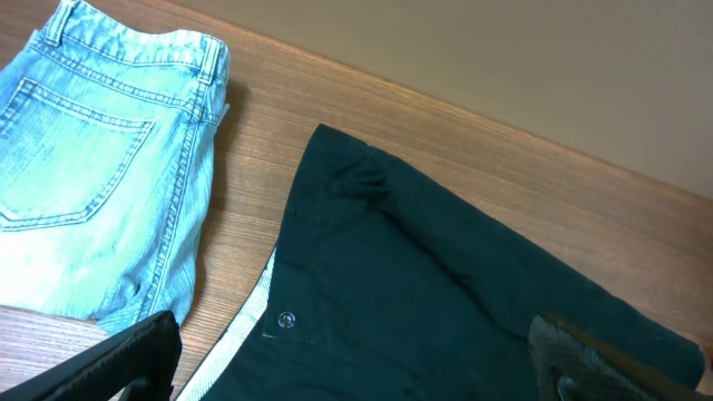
Operator: Which horizontal and vertical shift centers the end effector on the cloth @ (113, 89) in cm?
Robot: 24.2 centimeters to the left / 1.6 centimeters up
Operator: Looking at the gripper, is the black fabric @ (414, 287) off to its left or its right?
Robot: right
Operator: How far left or right of the fingertips is the small snap button in cm?
Robot: 6.8 centimeters to the left
Operator: Compute the depth of the black fabric @ (414, 287) in camera coordinates. (in cm)
Robot: 39.8 centimeters
